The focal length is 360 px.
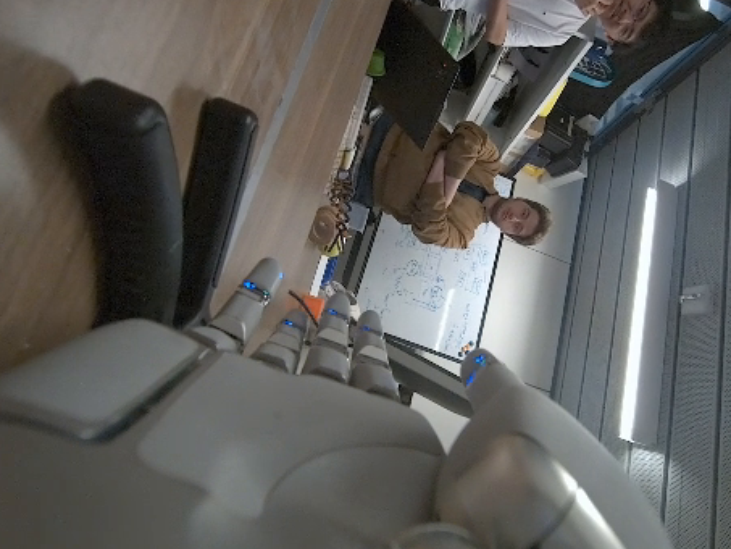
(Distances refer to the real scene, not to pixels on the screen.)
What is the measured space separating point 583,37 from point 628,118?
1.074 m

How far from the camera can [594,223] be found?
2.280 m

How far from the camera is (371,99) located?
100.8cm

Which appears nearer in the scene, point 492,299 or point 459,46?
point 459,46

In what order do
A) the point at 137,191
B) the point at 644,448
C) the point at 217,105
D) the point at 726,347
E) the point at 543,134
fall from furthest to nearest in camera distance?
the point at 543,134, the point at 644,448, the point at 726,347, the point at 217,105, the point at 137,191

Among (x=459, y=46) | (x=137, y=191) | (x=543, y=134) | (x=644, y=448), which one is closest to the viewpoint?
(x=137, y=191)

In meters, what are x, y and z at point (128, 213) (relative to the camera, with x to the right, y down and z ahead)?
(-0.074, -0.017, 0.121)

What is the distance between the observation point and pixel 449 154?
1.439 metres

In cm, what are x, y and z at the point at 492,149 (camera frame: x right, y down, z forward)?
(56.7, -50.8, 155.2)

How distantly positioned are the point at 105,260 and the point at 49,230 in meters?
0.028

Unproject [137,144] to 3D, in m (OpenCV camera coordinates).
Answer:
(-0.062, -0.033, 0.106)

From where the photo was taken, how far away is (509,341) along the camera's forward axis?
7.214 ft

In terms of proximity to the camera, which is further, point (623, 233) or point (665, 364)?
point (623, 233)

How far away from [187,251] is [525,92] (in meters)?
2.399

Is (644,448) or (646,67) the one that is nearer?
(644,448)

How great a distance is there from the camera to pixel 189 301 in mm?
172

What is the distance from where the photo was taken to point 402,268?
2063 millimetres

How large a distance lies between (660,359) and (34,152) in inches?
81.34

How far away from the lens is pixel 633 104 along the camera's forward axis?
2.213m

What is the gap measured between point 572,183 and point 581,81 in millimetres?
745

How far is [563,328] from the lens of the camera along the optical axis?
2.249 metres

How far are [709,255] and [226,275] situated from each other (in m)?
2.013

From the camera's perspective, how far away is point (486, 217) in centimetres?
158.7
